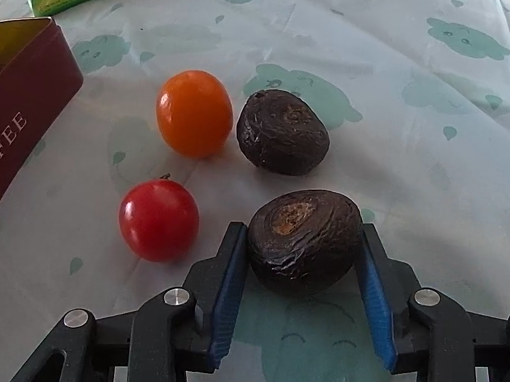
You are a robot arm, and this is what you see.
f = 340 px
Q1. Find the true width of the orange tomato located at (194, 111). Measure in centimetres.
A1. 3.3 centimetres or so.

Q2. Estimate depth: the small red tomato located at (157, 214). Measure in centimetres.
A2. Looks like 10.9 centimetres.

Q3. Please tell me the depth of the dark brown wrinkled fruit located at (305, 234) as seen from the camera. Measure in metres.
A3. Estimated at 0.101 metres.

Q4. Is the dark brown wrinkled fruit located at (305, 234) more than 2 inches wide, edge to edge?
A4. No.

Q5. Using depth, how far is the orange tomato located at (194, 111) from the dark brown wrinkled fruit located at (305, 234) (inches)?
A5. Estimated: 2.7 inches.

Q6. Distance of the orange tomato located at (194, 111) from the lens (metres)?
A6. 0.134 metres or so.

